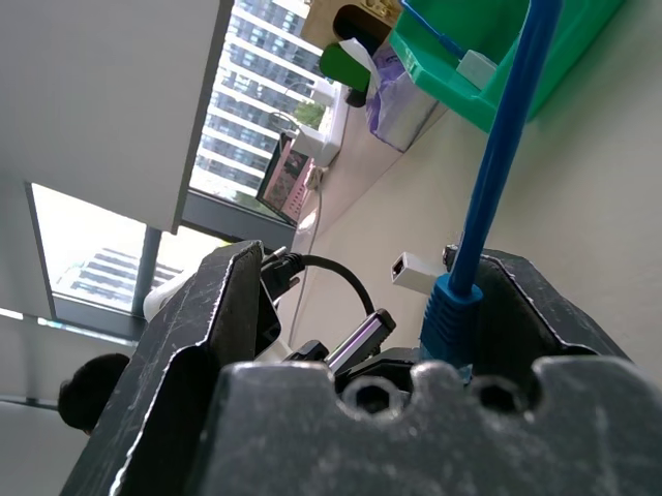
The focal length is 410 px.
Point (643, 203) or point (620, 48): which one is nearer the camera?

point (643, 203)

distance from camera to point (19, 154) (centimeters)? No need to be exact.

99 cm

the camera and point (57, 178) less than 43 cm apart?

no

